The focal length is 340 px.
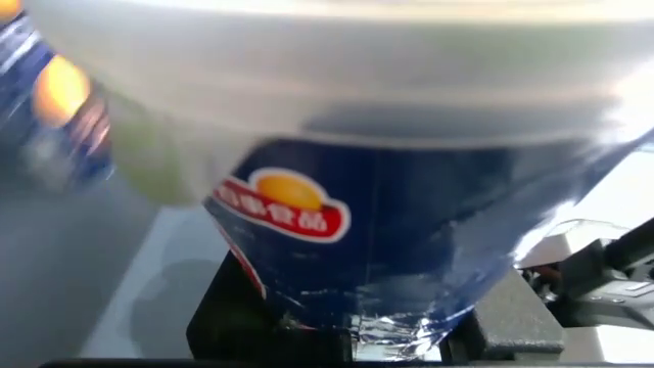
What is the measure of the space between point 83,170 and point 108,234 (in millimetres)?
68

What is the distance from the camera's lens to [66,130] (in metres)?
0.256

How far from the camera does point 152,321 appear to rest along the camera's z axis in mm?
231

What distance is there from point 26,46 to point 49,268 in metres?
0.153

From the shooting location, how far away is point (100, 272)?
0.807 feet

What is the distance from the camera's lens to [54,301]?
0.762 feet

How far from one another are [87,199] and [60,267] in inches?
2.32

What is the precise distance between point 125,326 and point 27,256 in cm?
9.9

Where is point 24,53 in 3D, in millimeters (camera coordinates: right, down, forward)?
(-188, -84, 207)

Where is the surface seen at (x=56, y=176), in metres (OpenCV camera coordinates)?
(-0.223, -0.010, 0.275)

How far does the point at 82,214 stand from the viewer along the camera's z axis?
27.1 centimetres

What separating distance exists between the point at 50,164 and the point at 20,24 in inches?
4.22

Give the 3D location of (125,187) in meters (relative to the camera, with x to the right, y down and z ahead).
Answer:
(-0.173, -0.001, 0.288)

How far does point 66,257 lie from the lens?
0.821ft

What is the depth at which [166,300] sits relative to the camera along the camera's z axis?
0.786 ft

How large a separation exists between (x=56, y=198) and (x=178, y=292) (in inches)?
5.47

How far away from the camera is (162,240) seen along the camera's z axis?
10.43 inches

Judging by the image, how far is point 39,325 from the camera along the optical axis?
8.77 inches
